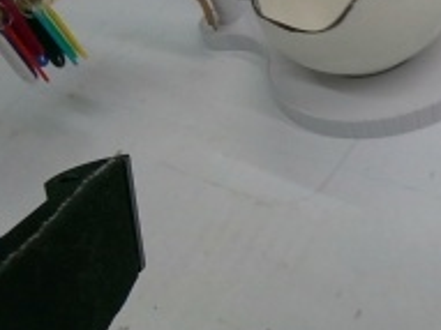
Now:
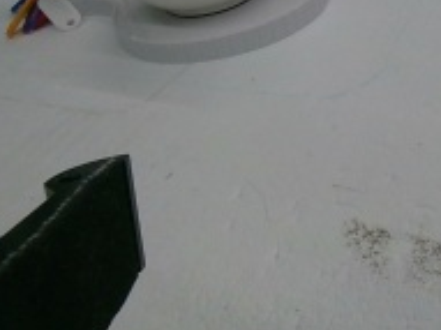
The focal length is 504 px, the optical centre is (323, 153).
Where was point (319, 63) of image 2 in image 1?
out of view
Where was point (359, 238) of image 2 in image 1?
out of view
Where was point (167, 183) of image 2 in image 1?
[357, 324]
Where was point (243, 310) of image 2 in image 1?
out of view
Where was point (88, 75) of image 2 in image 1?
[248, 143]
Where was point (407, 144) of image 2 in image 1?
out of view
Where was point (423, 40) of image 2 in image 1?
out of view
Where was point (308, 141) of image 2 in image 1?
out of view
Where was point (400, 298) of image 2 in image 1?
out of view
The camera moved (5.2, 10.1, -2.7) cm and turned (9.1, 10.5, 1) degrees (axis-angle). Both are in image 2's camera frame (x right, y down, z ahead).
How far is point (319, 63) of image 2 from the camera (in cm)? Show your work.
Match in image 1: out of view, so can't triangulate
Depth by eye ~ 31.0 cm
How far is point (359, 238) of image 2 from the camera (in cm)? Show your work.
Match in image 1: out of view, so can't triangulate
Depth by eye ~ 20.0 cm
